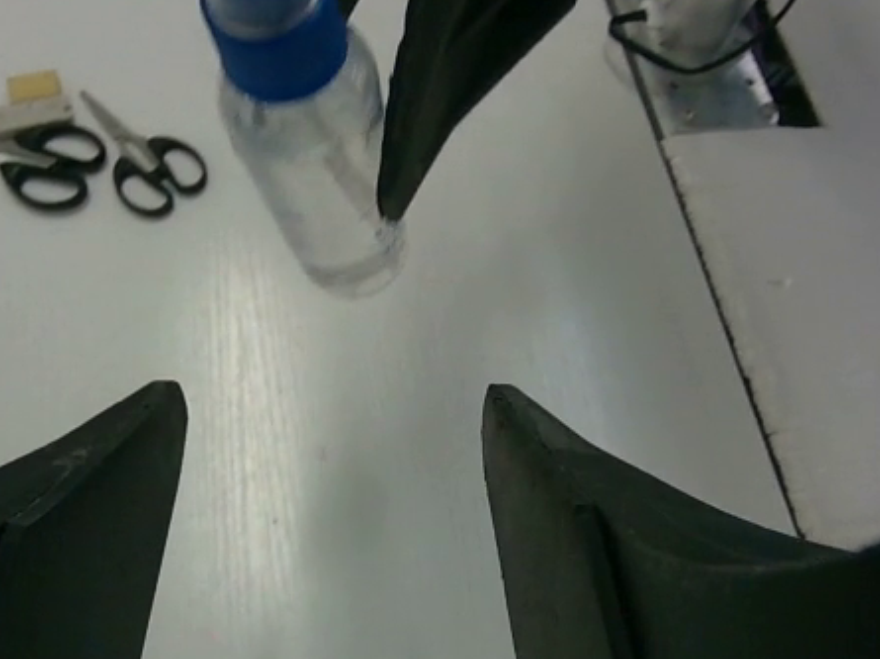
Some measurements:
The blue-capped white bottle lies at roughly 14cm from the camera.
